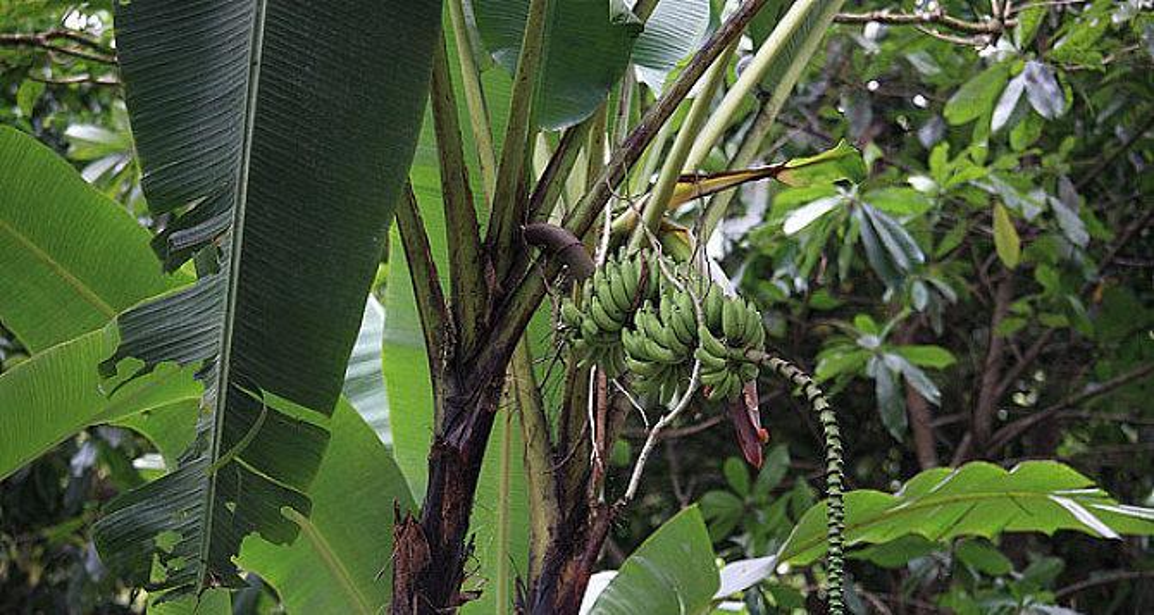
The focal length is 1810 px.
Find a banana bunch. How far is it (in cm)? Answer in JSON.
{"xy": [608, 310], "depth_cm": 353.8}
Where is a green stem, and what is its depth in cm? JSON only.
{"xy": [457, 204], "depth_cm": 388.9}
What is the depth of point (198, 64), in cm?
355.4
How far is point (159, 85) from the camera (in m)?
3.529
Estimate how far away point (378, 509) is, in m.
4.591
